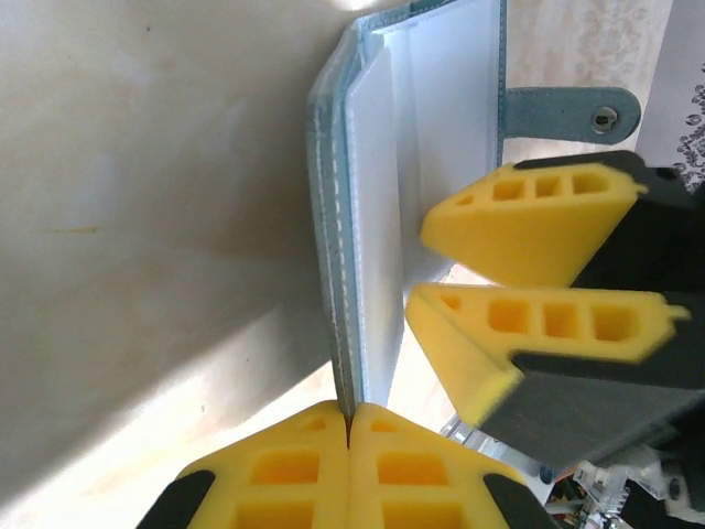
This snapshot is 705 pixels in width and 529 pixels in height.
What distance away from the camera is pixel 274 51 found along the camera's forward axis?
9.8 cm

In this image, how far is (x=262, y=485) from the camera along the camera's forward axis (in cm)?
6.0

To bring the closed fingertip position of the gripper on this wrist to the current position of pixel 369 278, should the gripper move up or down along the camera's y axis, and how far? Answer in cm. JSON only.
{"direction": "up", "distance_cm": 3.2}

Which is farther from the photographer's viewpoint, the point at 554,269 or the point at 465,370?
the point at 554,269

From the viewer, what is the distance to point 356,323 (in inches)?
3.34

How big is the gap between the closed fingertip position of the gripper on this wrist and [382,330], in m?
0.026

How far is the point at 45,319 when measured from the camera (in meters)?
0.076

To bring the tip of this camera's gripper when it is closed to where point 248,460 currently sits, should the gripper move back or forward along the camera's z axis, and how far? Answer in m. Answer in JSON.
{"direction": "back", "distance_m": 0.026}

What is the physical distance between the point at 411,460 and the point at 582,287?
113mm

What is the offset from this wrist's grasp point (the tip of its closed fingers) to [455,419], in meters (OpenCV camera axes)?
(0.067, 0.058, 0.171)

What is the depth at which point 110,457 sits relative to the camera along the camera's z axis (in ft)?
0.307

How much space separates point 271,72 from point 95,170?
4.5cm

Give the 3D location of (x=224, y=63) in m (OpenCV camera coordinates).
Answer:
(-0.025, -0.043, 0.089)

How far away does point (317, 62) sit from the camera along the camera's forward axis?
0.355ft

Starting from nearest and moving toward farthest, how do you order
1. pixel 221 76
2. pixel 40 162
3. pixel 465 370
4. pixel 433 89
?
pixel 40 162
pixel 221 76
pixel 465 370
pixel 433 89

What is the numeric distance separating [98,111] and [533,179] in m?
0.125

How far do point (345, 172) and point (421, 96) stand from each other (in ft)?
0.220

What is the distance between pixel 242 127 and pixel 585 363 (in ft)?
0.300

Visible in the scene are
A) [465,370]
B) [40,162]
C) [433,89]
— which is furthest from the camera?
[433,89]

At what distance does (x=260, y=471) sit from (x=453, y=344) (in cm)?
6.1

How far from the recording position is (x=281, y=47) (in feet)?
0.325

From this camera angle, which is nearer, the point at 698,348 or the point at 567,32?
the point at 698,348

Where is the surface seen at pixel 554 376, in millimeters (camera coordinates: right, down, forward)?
(46, 23, 94)

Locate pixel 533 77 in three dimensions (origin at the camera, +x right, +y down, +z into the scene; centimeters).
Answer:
(9.5, -9.6, 21.7)

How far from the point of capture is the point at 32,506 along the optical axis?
0.083m

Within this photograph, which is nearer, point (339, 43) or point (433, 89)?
point (339, 43)

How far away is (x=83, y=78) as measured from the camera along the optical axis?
0.233 feet
